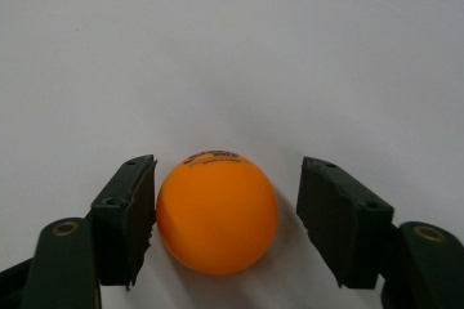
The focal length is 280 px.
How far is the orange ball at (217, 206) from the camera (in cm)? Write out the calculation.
Physical span ≈ 3.7 cm
Edges: (217, 151), (217, 274)
Span in the image = 274 − 151 = 123 px
Distance = focal length × physical span ÷ span in the image = 280 × 3.7 ÷ 123 = 8.4 cm
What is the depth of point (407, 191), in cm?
11.2
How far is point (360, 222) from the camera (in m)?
0.064
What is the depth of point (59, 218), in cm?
11.5
